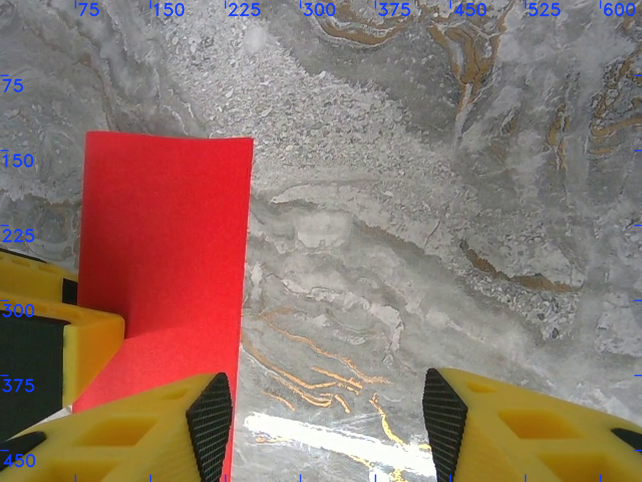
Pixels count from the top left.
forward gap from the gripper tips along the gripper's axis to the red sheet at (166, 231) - 0.102 m
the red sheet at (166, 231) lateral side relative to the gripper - left
